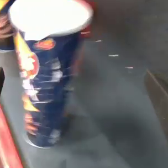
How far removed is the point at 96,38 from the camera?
524mm

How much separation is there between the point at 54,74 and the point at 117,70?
0.285 m

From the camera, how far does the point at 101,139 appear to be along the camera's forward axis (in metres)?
0.325

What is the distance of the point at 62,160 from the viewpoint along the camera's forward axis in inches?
11.55

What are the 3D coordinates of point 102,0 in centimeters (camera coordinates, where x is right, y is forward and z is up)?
(4.7, 46.1, 21.5)

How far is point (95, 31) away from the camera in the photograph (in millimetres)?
516

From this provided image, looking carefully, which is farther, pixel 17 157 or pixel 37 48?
pixel 17 157

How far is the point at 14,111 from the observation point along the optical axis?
0.341 metres

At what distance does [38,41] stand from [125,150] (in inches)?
9.40

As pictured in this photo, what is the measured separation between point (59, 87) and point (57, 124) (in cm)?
8.3

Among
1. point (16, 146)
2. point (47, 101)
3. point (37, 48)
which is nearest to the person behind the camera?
point (37, 48)

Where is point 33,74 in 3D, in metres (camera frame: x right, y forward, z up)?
(-0.062, 0.212, 0.012)

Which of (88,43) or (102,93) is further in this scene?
(88,43)

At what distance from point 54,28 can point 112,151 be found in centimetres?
23.1

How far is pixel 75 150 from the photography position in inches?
12.06

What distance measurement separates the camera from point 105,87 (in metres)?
0.424

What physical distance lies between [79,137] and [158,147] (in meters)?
0.141

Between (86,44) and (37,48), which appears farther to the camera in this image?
(86,44)

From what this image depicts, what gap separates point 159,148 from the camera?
336 millimetres

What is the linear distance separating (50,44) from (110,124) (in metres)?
0.223

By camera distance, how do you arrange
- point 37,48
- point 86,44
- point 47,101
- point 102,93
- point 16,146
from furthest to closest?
point 86,44
point 102,93
point 16,146
point 47,101
point 37,48

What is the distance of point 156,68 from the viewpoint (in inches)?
16.22

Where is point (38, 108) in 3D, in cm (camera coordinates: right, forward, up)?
(-6.5, 25.1, -3.4)
